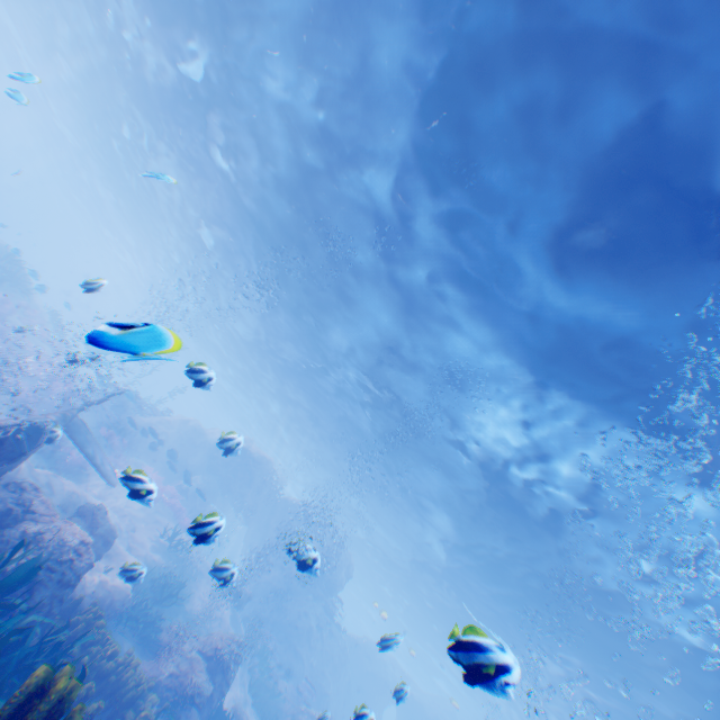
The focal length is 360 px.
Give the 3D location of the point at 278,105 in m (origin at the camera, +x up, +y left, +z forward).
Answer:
(9.25, 2.96, 13.07)

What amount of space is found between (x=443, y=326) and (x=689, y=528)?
29.4ft

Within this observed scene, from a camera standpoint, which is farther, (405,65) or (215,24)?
(215,24)

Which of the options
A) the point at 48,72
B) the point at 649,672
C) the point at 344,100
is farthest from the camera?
the point at 48,72

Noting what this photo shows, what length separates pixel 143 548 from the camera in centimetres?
1512

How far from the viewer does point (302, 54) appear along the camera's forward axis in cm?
1120

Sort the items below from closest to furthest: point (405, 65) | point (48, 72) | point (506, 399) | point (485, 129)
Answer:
point (485, 129) < point (405, 65) < point (506, 399) < point (48, 72)

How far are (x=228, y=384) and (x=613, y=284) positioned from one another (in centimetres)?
4114

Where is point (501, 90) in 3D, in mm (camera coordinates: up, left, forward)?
(5917, -3101, 7906)

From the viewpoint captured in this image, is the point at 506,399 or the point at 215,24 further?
the point at 215,24

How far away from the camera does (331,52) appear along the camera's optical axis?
1042cm

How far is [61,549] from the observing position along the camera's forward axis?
278 inches

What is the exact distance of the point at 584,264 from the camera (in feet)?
27.9

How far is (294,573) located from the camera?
24812 mm

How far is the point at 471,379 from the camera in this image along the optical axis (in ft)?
43.2

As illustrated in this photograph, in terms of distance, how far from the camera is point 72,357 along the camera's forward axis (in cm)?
752

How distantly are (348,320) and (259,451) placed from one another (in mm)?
14312

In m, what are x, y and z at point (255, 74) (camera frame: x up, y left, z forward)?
(10.38, 3.79, 13.10)

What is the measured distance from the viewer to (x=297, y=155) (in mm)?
13727

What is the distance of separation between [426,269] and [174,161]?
19.0 m

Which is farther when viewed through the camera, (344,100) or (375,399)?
(375,399)

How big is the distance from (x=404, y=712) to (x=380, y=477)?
25.8 meters

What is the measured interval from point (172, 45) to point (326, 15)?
10.4m
